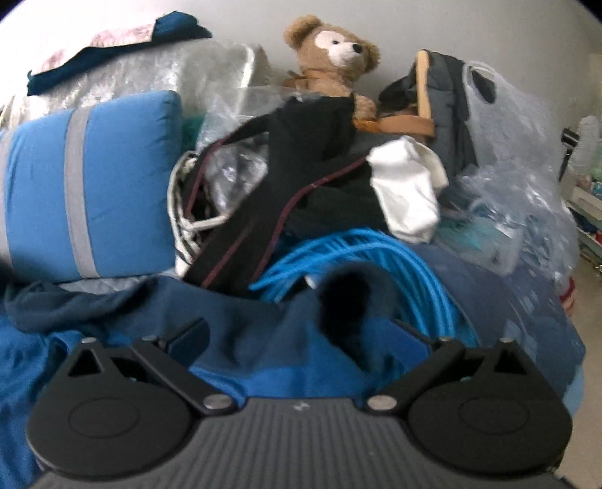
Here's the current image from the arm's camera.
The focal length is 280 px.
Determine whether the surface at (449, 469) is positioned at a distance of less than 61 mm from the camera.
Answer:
yes
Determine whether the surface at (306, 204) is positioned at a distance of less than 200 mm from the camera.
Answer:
no
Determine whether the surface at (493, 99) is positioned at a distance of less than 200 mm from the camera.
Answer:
no
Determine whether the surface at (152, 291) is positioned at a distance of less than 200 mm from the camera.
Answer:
no
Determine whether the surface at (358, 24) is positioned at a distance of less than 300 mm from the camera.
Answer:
no
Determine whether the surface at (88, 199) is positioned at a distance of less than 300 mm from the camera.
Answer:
no
